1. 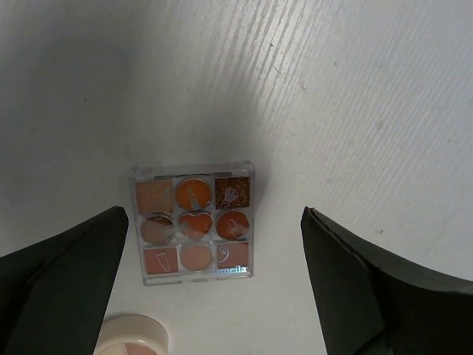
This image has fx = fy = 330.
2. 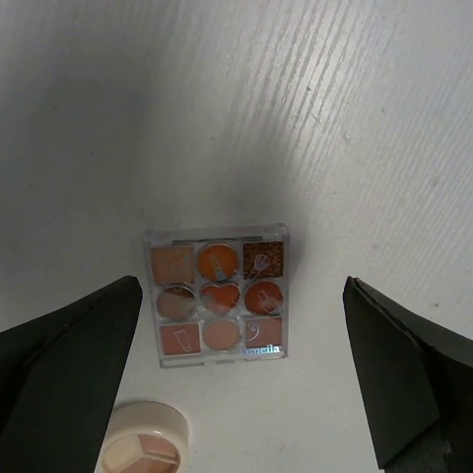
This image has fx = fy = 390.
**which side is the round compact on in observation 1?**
Left.

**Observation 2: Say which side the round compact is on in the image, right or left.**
Left.

